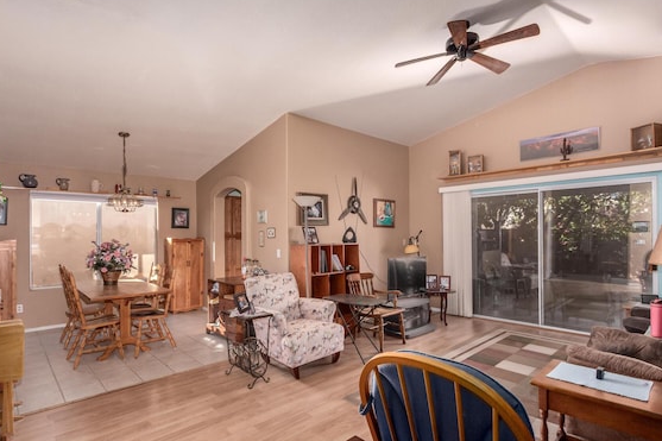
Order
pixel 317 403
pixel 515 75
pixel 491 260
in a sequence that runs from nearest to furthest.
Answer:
pixel 317 403 → pixel 515 75 → pixel 491 260

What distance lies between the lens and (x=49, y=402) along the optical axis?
2.84 meters

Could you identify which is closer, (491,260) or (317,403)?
(317,403)

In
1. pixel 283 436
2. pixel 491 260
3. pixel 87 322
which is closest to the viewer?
pixel 283 436

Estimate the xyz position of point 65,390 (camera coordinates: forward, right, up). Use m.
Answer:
(3.06, -2.35, -1.51)

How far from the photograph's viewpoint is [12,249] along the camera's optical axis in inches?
177

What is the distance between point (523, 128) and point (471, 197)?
1235 mm

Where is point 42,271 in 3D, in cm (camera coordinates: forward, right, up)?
(525, -438, -77)

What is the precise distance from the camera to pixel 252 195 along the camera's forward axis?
5.35m

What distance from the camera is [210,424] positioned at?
2.57 meters

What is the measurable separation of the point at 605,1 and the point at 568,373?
125 inches

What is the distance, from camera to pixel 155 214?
20.8 feet

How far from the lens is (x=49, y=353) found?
4008mm

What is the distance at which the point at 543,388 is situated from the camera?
2103 millimetres

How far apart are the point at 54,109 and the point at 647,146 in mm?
6833

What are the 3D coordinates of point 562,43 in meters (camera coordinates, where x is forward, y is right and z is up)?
(4.29, 2.61, 2.00)

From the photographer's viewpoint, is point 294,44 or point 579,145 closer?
point 294,44

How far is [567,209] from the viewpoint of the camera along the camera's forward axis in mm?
5232

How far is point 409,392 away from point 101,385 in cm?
321

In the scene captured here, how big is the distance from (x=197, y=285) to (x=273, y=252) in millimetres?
2268

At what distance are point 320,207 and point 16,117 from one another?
3736mm

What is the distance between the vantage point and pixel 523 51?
4280 mm

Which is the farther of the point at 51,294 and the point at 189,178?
the point at 189,178
